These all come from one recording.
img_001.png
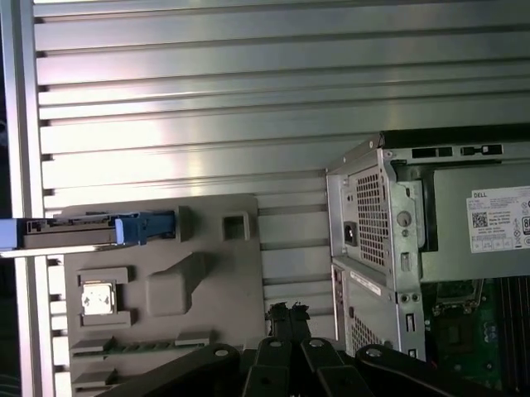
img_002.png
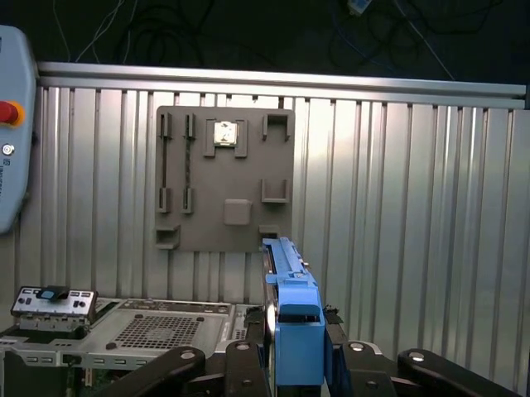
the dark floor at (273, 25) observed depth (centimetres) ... 130
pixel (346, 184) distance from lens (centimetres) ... 50
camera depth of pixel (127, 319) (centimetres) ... 42
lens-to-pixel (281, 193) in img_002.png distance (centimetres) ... 49
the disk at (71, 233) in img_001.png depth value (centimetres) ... 22
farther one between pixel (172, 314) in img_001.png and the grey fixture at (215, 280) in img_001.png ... grey fixture at (215, 280) in img_001.png
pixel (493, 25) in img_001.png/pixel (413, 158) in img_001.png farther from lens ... pixel (493, 25) in img_001.png
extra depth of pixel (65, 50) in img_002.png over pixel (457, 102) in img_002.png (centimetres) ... 81
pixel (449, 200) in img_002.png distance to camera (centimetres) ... 51
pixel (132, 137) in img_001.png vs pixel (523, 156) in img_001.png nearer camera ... pixel (523, 156) in img_001.png
